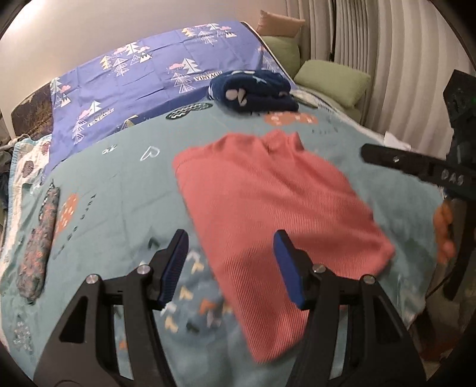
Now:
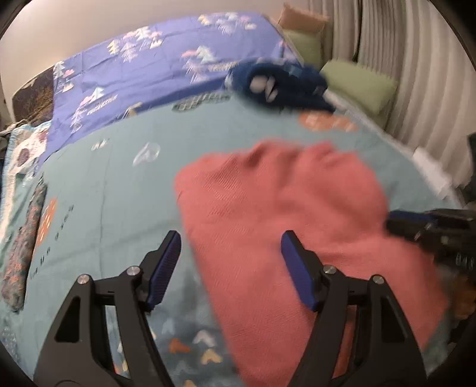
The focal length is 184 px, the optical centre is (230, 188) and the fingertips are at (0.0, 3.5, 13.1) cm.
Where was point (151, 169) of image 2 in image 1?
[154, 165]
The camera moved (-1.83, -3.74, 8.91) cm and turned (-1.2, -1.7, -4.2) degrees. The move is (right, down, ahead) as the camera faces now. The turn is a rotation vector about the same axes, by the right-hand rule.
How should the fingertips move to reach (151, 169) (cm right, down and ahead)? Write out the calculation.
Match in image 1: (154, 165)
Lens distortion: too large to triangulate
Depth ≈ 21.8 cm
Right of the camera ≈ -10.1 cm
Down from the camera ≈ -2.4 cm
Offset = (right, down, depth) − fingertips = (-10.1, -2.4, 21.8) − (0.0, 3.5, 13.1) = (-10.1, -5.9, 8.7) cm
Between the fingers? no
